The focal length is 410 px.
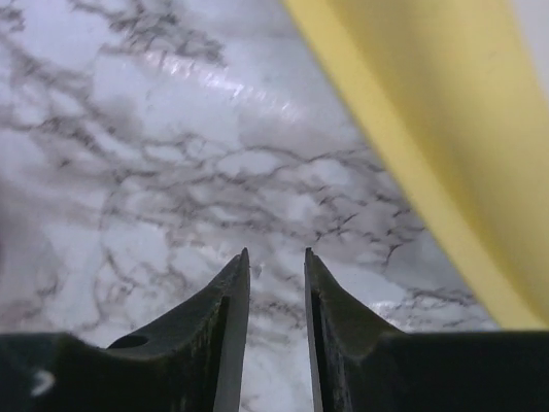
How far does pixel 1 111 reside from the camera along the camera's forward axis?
249 millimetres

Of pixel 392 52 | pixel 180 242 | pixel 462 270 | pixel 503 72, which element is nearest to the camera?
pixel 503 72

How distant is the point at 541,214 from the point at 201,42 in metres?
0.19

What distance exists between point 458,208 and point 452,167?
21 mm

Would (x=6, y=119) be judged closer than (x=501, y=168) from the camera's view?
No

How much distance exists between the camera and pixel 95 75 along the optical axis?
0.24m

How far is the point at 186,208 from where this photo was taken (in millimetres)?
238

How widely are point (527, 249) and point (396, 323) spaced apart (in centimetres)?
12.6

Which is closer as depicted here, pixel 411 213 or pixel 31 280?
pixel 411 213

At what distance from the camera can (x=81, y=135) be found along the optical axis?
24.3 cm

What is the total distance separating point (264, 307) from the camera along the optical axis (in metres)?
0.24

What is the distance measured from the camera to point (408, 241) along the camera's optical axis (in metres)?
0.22

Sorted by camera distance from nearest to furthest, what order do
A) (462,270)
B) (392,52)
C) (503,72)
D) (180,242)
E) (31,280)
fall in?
(503,72)
(392,52)
(462,270)
(180,242)
(31,280)

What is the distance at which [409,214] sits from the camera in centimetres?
21.7

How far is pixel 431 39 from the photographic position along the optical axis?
9.0 cm

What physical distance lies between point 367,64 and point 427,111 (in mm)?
30

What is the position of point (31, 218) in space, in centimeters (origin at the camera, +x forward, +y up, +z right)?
(25.7, -0.8, -15.1)

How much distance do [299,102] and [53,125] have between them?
0.484 feet

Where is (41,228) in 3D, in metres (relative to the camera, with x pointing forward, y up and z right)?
(0.256, -0.014, -0.145)

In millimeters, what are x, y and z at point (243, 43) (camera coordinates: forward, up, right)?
(219, 87, -17)

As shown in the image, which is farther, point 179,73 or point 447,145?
point 179,73

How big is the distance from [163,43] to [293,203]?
0.11 m

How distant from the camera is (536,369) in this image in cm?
3.1
